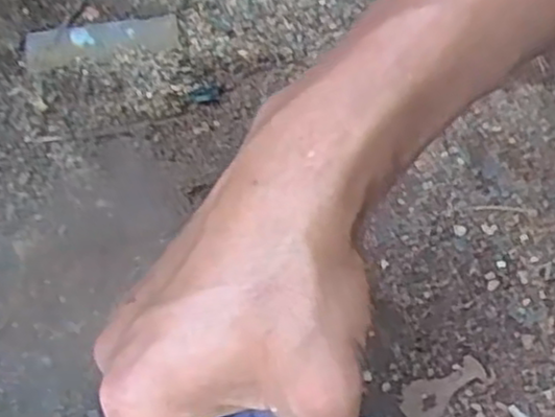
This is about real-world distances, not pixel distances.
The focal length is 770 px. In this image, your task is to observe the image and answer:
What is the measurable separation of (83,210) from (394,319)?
0.613ft

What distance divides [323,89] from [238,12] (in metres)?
0.299

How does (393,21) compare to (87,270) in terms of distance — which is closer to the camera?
(393,21)

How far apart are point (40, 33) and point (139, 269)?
19.7 cm

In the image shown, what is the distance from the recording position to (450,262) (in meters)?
0.419

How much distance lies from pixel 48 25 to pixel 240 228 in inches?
13.86

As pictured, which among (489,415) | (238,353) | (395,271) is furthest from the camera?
(395,271)

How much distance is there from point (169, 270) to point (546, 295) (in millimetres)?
238

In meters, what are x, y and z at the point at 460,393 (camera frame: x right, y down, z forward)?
(0.091, 0.092, 0.378)

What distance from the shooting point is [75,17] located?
1.759 ft

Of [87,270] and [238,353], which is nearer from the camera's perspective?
[238,353]

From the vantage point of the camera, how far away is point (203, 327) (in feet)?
0.749

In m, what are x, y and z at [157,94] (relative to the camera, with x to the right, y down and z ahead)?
(-0.075, -0.071, 0.485)

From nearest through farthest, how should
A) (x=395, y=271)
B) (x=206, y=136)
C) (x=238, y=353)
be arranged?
(x=238, y=353)
(x=395, y=271)
(x=206, y=136)

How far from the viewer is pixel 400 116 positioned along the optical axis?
0.784ft

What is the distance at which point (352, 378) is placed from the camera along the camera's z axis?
0.768 feet

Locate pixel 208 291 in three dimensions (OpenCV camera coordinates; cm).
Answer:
(-2.1, 2.5, 23.1)

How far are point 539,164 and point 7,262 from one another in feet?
1.017

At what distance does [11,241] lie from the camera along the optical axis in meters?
0.444

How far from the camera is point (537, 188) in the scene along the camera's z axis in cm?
43.8

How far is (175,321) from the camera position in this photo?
0.759 ft

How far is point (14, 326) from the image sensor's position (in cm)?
41.8
